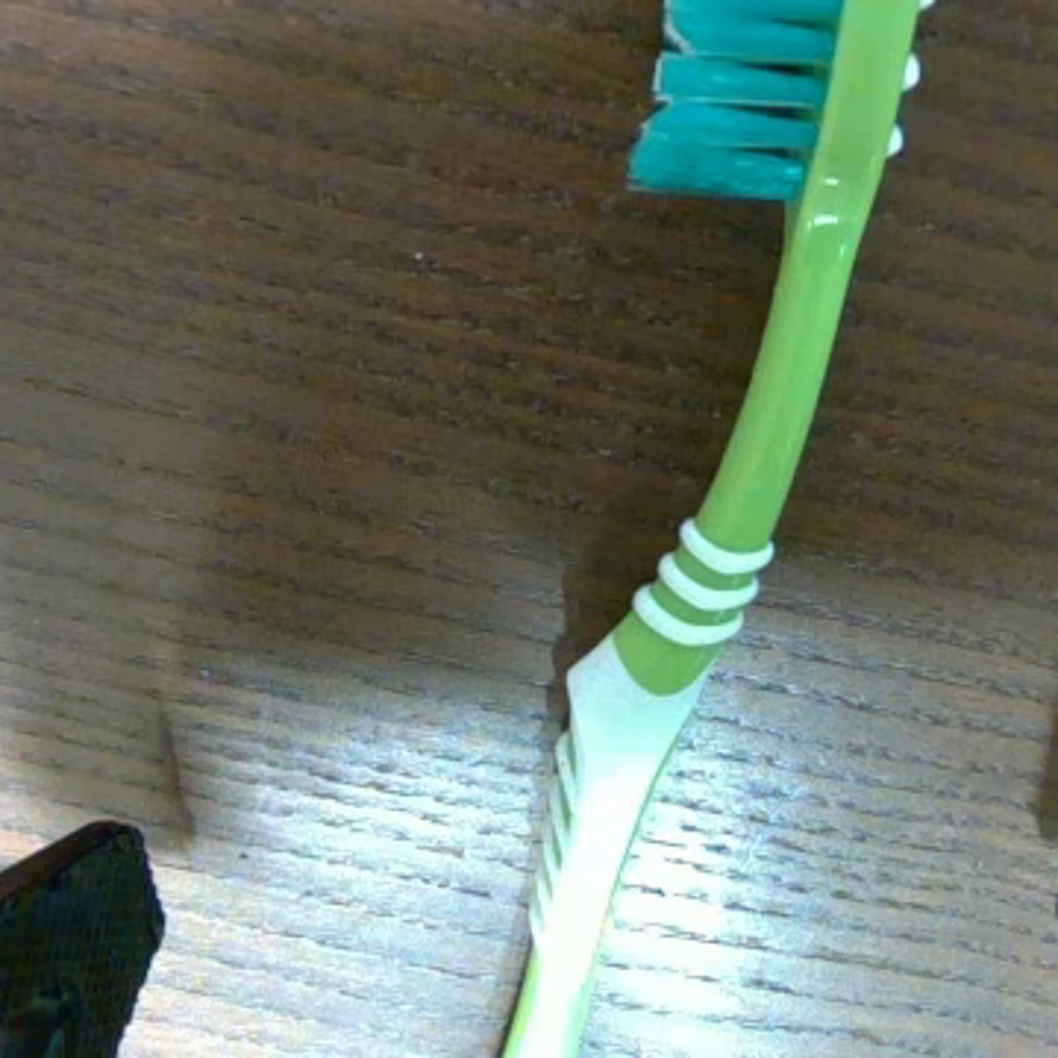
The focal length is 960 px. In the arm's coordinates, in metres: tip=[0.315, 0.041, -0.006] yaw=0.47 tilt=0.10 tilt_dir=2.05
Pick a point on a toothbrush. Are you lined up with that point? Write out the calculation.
Toothbrush: at (786, 72)
Spot straight below the gripper: (578, 861)
Error right in the picture: about 0.014 m
Error up in the picture: about 0.072 m
Picture right, in the arm's axes = (cos(yaw), sin(yaw)) = (cos(0.47), sin(0.47)) = (0.892, 0.453)
Picture up, in the arm's axes = (-sin(yaw), cos(yaw)) = (-0.453, 0.892)
Move = error right * picture right + error up * picture up = 0.014 * (0.892, 0.453) + 0.072 * (-0.453, 0.892) = (-0.020, 0.071) m
Target = tip + move = (0.315, 0.041) + (-0.020, 0.071) = (0.295, 0.112) m
Length of the move = sqrt((-0.020)^2 + 0.071^2) = 0.074 m
Lined up (within 0.02 m)? 0.074 >= 0.02, so no
